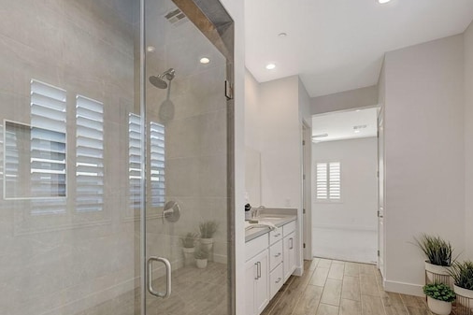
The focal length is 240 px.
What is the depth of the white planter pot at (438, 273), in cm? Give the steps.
Edge pixels: (425, 274), (450, 274)
True size ≈ 27.2 cm
Size in pixels = 450 - 425 = 25 px
Depth = focal length × true size / size in pixels = 240 × 27.2 / 25 = 261.1 cm
